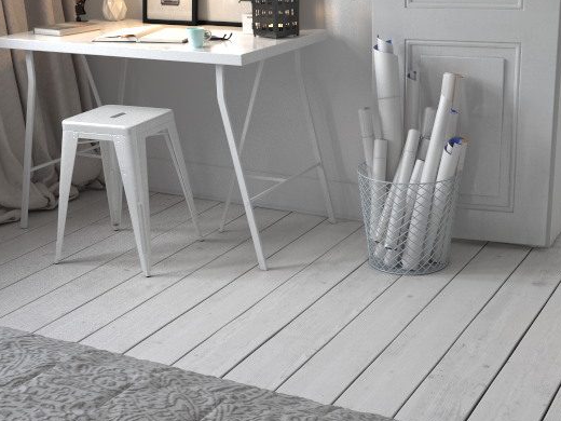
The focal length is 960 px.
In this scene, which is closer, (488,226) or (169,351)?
(169,351)

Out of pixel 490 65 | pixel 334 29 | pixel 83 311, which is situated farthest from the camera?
pixel 334 29

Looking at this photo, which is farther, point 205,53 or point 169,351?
point 205,53

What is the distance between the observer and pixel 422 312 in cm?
305

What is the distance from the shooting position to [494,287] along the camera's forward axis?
3.22 metres

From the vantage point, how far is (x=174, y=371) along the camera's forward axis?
149 cm

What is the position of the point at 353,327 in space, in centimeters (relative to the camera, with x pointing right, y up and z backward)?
(23, -37, -297)

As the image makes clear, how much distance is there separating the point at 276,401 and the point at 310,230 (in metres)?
2.46

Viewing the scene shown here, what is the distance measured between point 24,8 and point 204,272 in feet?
4.68

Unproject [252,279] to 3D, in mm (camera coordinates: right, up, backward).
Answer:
(-95, -242, -3377)

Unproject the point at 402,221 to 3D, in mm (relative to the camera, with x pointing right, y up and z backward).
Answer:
(433, -40, -3361)

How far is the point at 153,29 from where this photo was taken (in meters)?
3.65

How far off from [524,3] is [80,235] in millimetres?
1928

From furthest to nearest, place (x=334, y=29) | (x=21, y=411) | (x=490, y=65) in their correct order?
(x=334, y=29), (x=490, y=65), (x=21, y=411)

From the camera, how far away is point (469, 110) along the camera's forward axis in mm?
3458

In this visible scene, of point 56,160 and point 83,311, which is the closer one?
point 83,311

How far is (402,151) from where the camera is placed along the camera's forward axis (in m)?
3.44

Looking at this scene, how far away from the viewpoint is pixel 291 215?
4.03m

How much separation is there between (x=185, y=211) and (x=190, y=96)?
50cm

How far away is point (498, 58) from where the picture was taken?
336 cm

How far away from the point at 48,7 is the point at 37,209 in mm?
860

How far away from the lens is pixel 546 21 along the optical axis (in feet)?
10.7

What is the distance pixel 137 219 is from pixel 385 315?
37.7 inches
